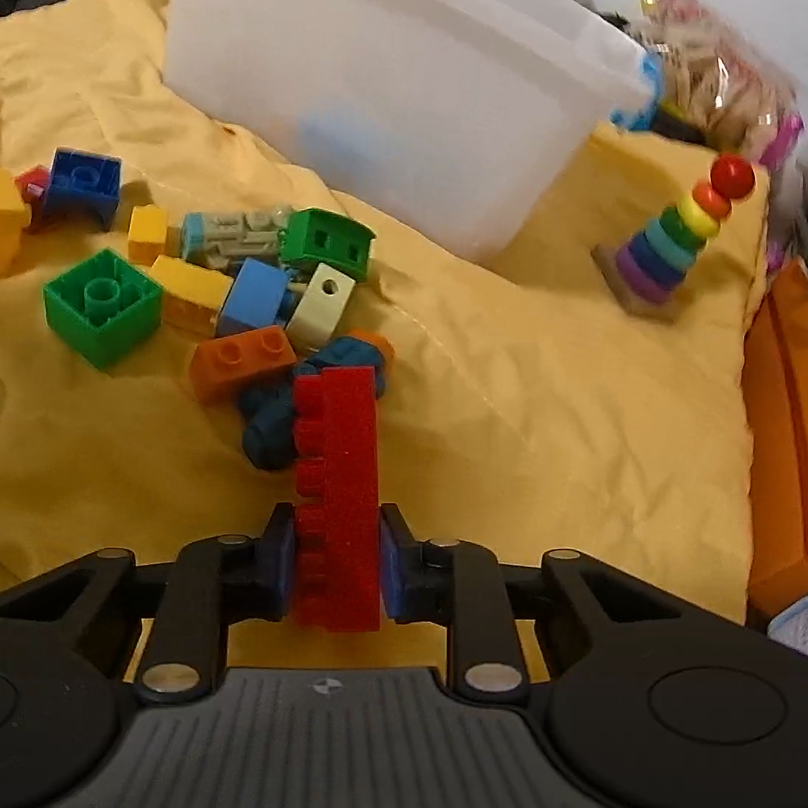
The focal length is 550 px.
If I flick the orange brick at <239, 362> sideways toward whichever left-or-right border of the image is farthest, does it go right or left? Answer: right
Sweeping upward from the bottom border of the picture, would the long red studded brick at <339, 499> be reached before the orange brick at <239, 362>? Answer: yes
